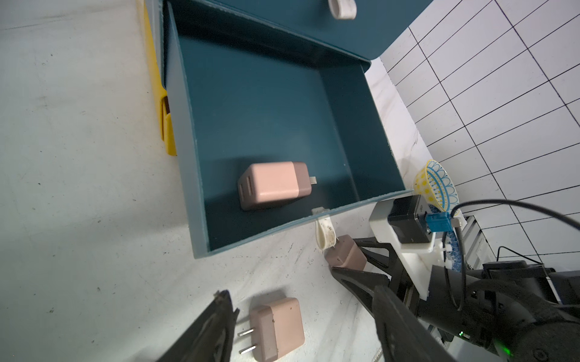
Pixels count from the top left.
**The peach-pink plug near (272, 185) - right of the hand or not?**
no

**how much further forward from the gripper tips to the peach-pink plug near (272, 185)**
roughly 2.1 inches

